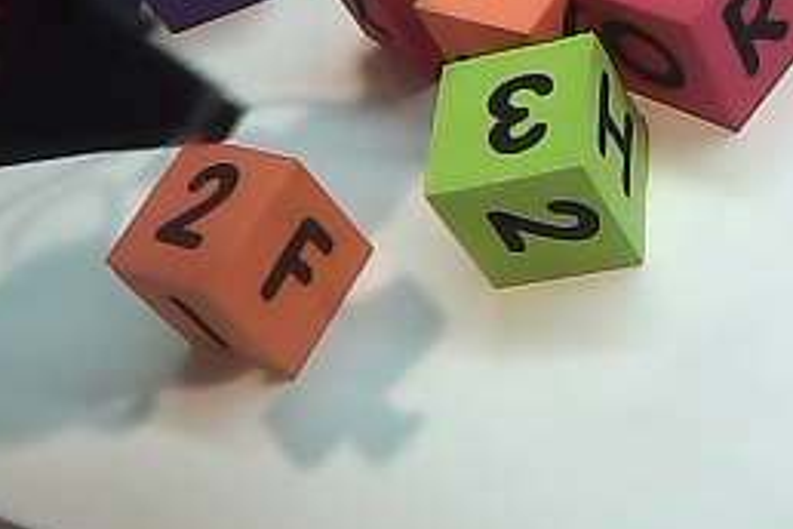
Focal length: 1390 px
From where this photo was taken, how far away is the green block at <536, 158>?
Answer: The picture puts the green block at <536, 158> at a depth of 38.5 centimetres.
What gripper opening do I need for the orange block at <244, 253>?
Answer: A gripper closing on the orange block at <244, 253> needs an opening of about 7.0 centimetres.
